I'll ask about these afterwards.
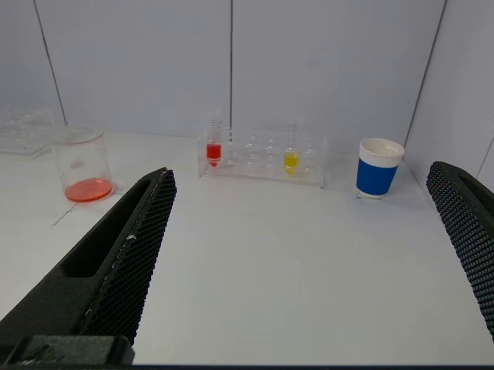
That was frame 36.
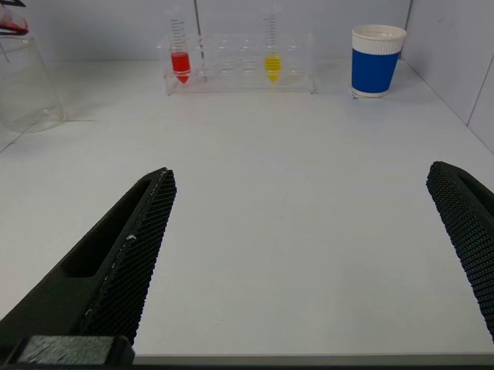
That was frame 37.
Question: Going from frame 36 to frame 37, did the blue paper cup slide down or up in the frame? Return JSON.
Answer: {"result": "up"}

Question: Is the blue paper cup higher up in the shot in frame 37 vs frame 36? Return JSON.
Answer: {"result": "yes"}

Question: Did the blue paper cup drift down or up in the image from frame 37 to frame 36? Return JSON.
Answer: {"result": "down"}

